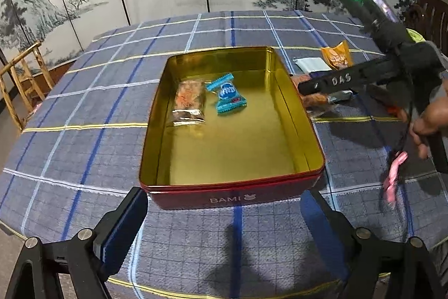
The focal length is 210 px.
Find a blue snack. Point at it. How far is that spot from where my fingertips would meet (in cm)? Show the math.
Where the fingertips would meet: at (223, 187), depth: about 13.1 cm
Blue snack: at (230, 100), depth: about 29.8 cm
Ahead = object depth - fingertip depth = 29.8 - 13.1 = 16.7 cm
Right of the fingertips: about 0.9 cm
Down from the fingertips: about -7.9 cm
Total distance = sqrt(ahead^2 + right^2 + down^2) = sqrt(16.7^2 + 0.9^2 + (-7.9)^2) = 18.5 cm
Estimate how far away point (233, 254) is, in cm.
17.7
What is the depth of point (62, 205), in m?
0.215
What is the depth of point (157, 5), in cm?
102.7
